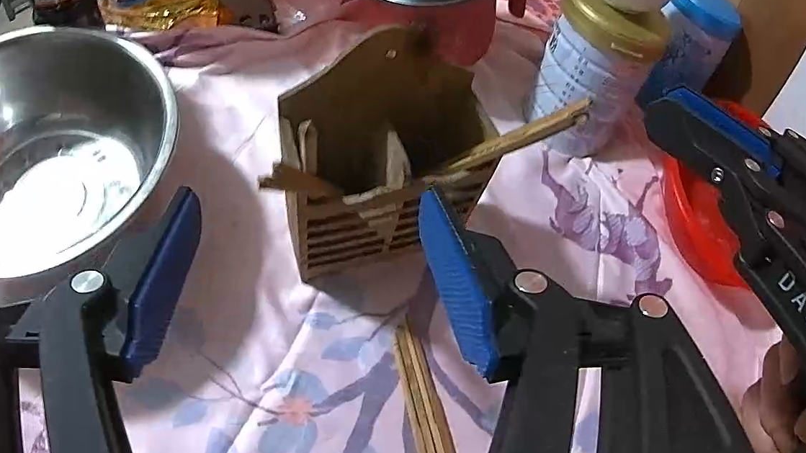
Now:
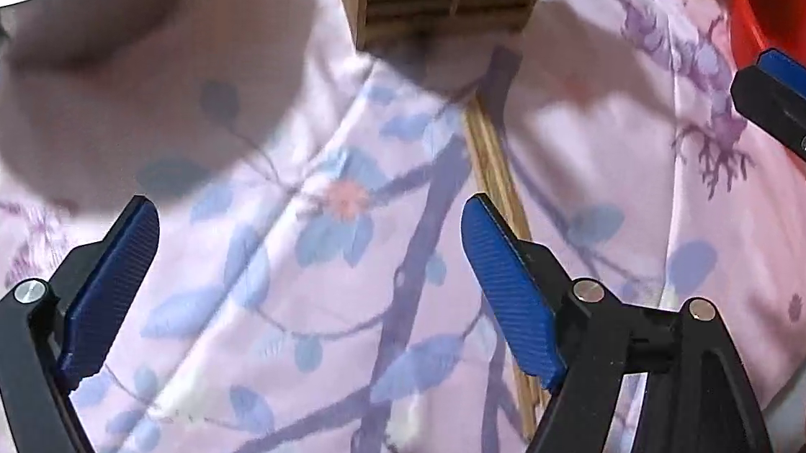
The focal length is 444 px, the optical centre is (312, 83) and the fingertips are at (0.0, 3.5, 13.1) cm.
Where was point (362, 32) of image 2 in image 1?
[306, 271]
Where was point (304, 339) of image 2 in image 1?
out of view
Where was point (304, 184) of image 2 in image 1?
[262, 399]
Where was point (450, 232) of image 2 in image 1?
[381, 429]
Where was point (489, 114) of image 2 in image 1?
[416, 332]
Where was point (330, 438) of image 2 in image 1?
out of view
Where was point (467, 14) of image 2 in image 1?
[398, 248]
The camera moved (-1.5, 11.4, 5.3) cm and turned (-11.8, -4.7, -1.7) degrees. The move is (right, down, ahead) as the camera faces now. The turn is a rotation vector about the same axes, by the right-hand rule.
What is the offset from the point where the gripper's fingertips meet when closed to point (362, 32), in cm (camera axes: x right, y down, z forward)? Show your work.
In image 1: (306, 271)
Lens distortion: too large to triangulate
Depth ≈ 30.1 cm
Right of the camera = (x - centre x) × depth / focal length = (362 - 312) × 30.1 / 444 = 3.4 cm
Down from the camera = (y - centre y) × depth / focal length = (32 - 83) × 30.1 / 444 = -3.5 cm
Offset = (right, down, depth) - fingertips = (3.4, -3.5, 30.1) - (0.0, 3.5, 13.1) = (3.4, -7.0, 17.0) cm
Would the fingertips close on that exact spot? no
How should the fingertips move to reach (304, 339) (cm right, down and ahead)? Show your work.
In image 1: out of view, so can't triangulate
Depth ≈ 20.7 cm
Right of the camera ≈ -0.4 cm
Down from the camera ≈ 13.5 cm
Offset = (right, down, depth) - fingertips = (-0.4, 13.5, 20.7) - (0.0, 3.5, 13.1) = (-0.4, 10.0, 7.6) cm
Would the fingertips close on that exact spot? no
